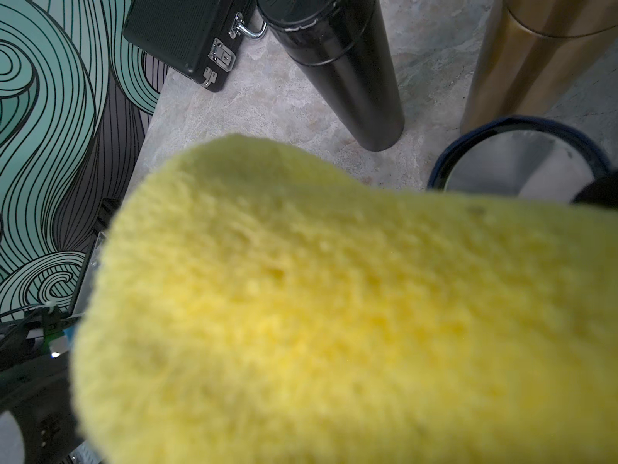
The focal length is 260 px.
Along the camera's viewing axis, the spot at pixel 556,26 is 11.3 centimeters out.
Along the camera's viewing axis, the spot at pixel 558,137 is 9.1 centimeters out.
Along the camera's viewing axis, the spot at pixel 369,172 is 34.2 centimeters out.
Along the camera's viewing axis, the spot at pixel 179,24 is 40.4 centimeters out.
